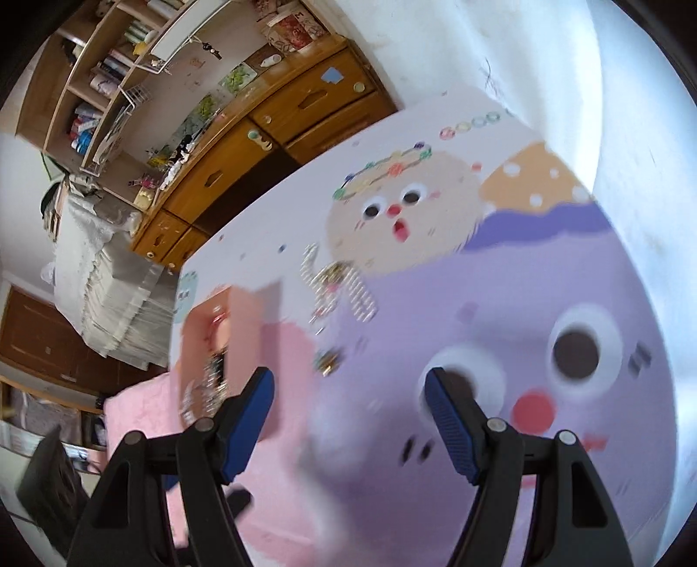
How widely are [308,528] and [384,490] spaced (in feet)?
0.33

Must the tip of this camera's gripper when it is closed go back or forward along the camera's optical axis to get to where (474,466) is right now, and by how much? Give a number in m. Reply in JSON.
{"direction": "back", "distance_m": 0.070}

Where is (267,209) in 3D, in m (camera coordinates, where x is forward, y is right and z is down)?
(0.387, -0.129, -0.143)

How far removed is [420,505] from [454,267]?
0.19 meters

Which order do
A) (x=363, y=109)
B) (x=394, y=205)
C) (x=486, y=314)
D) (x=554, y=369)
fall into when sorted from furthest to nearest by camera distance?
(x=363, y=109)
(x=394, y=205)
(x=486, y=314)
(x=554, y=369)

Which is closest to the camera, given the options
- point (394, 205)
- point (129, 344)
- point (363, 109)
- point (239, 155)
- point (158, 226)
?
point (394, 205)

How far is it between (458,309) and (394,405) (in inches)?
3.50

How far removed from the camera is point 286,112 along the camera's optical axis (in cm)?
59.7

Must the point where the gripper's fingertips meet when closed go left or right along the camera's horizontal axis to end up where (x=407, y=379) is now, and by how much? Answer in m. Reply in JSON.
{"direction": "right", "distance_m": 0.043}

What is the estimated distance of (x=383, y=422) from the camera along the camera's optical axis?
19.5 centimetres

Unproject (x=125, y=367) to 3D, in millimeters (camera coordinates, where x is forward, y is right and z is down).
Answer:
(2336, -2762, 815)

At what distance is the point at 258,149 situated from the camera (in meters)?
0.69

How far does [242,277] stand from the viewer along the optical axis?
360 millimetres

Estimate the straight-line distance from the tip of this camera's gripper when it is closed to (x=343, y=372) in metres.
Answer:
0.10

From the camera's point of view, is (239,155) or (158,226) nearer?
(239,155)

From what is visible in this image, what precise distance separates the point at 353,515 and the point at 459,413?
17.9 centimetres

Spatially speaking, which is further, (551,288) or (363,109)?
(363,109)

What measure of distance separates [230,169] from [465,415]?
90.1 cm

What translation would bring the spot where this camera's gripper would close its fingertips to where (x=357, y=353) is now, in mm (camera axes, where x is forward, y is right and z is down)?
(98, 6, 9)

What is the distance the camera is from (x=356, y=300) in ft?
0.80

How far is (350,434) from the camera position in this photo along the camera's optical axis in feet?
0.67

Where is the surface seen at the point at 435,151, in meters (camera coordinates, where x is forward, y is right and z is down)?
(0.253, 0.095, -0.165)

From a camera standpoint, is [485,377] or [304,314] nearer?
[485,377]

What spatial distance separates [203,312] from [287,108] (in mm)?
604

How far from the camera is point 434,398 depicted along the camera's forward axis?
10.2 centimetres

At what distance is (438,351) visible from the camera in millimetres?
191

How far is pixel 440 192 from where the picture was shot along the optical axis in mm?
234
